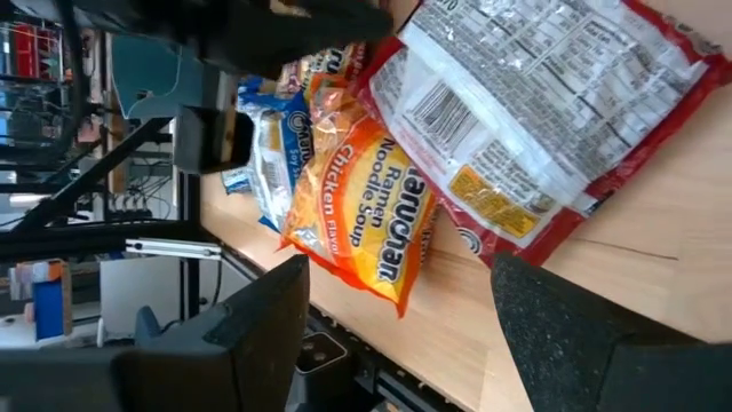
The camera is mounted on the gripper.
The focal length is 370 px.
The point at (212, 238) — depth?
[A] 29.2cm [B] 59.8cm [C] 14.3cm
B
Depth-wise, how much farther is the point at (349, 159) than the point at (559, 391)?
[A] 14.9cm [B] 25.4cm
A
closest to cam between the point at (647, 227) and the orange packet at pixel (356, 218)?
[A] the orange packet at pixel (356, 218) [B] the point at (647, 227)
B
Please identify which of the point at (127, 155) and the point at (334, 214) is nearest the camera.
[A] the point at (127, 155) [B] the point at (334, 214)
B
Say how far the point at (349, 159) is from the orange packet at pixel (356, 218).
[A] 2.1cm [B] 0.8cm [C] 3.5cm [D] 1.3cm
C
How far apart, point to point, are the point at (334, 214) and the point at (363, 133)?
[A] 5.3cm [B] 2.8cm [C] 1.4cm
A
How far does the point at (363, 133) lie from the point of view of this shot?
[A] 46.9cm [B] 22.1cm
B
